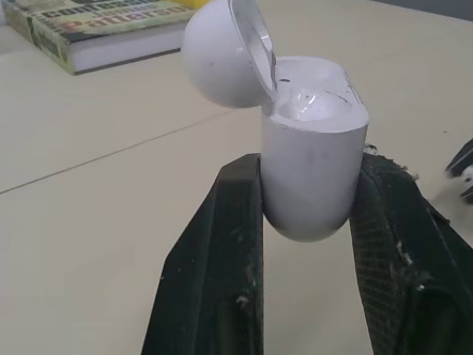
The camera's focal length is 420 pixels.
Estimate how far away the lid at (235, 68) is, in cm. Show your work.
True size ≈ 2.1 cm
Endpoints: (207, 3), (251, 106)
Apparent size = √((251 - 207)² + (106 - 3)²) = 112 px
Distance from the camera = focal length · true size / apparent size = 420 · 2.1 / 112 = 7.9 cm
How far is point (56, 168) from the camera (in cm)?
26.2
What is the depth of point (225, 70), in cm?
7.5
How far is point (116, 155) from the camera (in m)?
0.28
